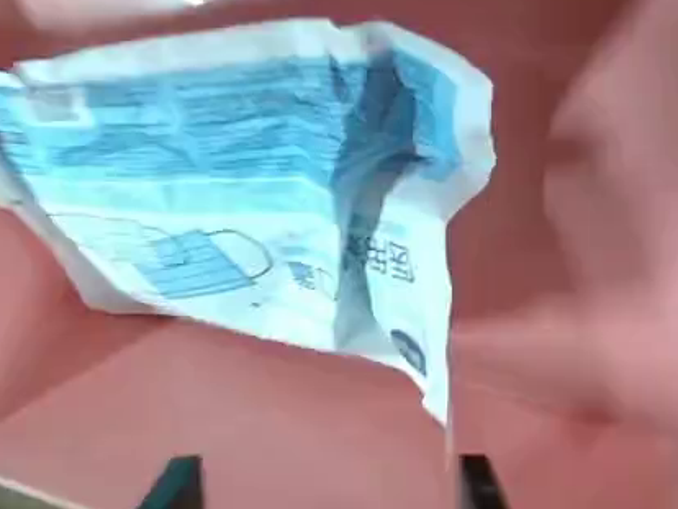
- To point my fingers straight at the wrapped mask @ [235, 202], up or down in my image?
1: down
2: up
- 2
- how much further forward from the gripper tips to the wrapped mask @ [235, 202]
1: 59mm
2: 134mm
3: 89mm
- 1
- How should I move, left or right, to get my gripper in line with the wrapped mask @ [235, 202]?
1: right
2: left
- 2
